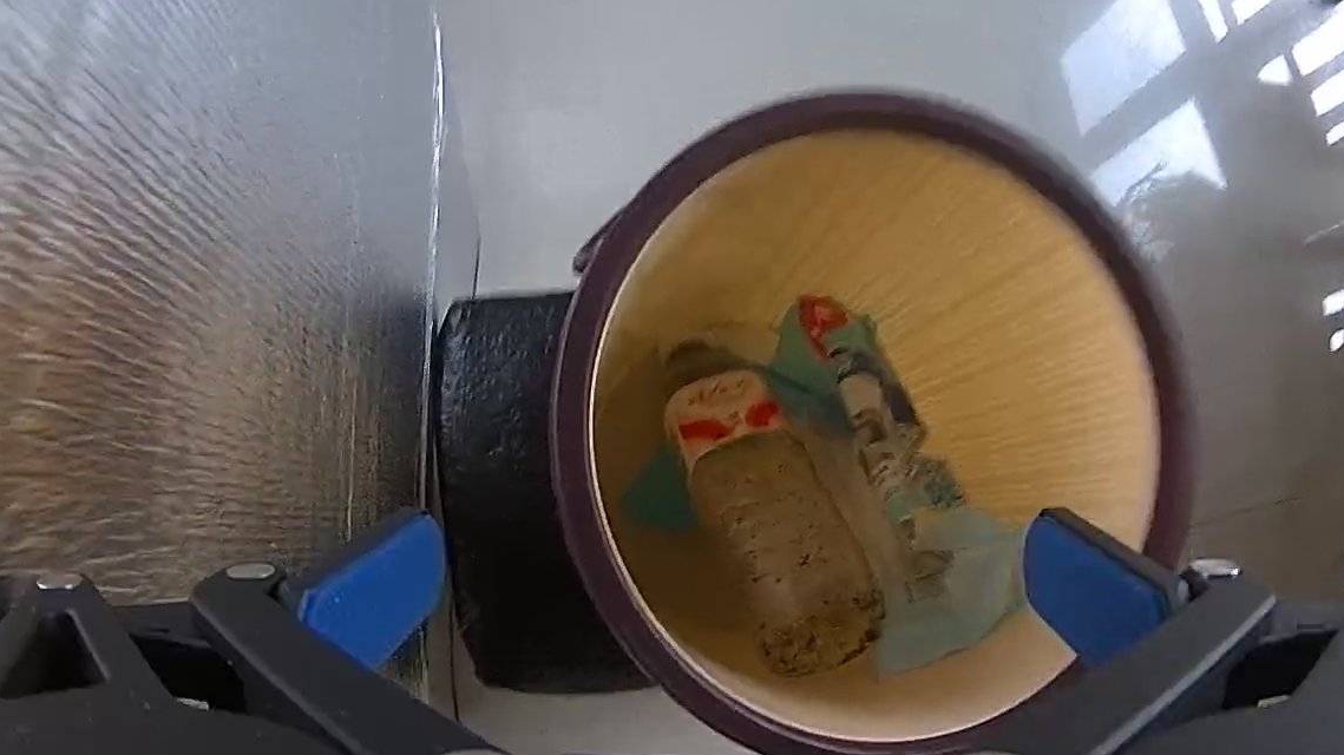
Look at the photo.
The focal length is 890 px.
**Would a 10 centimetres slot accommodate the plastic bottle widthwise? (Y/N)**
Y

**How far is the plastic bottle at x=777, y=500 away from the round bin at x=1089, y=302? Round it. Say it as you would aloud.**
seventeen centimetres

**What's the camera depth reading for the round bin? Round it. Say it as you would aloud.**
thirty-five centimetres

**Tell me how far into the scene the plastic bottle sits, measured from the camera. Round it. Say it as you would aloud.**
forty centimetres

